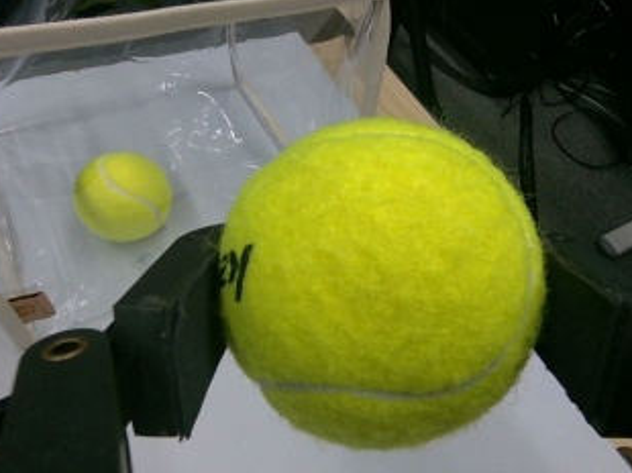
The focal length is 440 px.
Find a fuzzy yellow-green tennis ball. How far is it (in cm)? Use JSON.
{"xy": [382, 253], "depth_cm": 7.1}
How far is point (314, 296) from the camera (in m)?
0.073
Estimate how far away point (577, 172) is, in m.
1.448
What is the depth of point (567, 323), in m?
0.080
